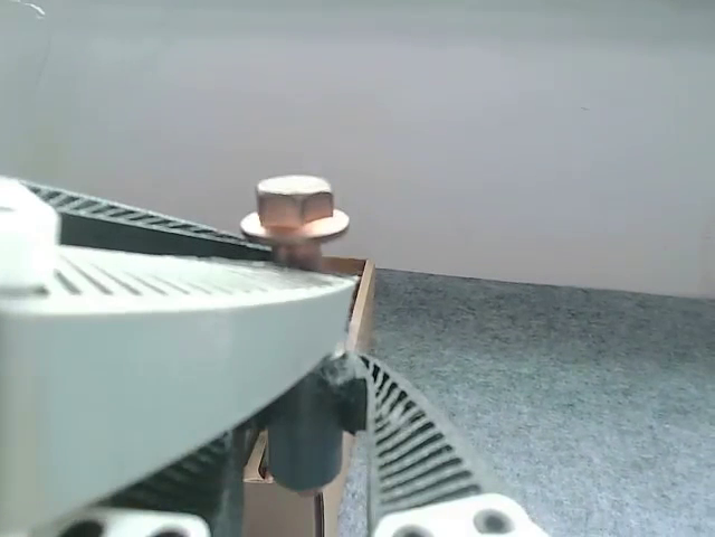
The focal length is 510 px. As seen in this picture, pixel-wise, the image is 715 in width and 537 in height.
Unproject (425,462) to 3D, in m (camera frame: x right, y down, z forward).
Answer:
(0.013, 0.034, 0.086)

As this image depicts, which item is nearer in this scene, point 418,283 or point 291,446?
point 291,446

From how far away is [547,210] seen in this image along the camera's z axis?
1.398ft

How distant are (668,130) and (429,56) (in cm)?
18.6

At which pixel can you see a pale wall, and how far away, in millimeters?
(503, 134), 406 millimeters

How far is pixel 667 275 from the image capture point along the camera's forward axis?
0.428m

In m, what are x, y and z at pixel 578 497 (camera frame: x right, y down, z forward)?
(0.116, 0.120, 0.259)

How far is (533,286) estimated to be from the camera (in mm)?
454

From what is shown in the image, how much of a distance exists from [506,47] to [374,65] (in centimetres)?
9.9

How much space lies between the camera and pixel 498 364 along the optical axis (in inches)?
14.02

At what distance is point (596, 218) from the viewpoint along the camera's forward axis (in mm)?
420

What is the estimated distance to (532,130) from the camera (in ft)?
1.313

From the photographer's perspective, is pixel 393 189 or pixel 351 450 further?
pixel 393 189

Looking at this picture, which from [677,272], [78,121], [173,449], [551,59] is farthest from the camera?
[78,121]

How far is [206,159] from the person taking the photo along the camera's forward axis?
1.543ft

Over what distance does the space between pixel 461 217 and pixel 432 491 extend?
38.2cm

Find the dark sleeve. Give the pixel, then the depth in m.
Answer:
(304, 430), 0.110 m

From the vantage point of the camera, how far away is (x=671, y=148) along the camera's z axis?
383 mm
